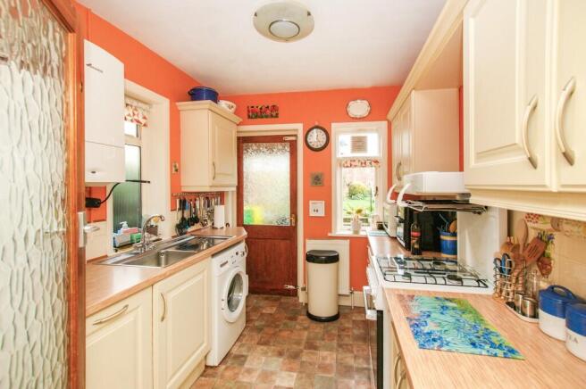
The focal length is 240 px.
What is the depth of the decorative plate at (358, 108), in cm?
268.4
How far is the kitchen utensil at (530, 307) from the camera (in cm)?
86.1
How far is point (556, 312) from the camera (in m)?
0.709
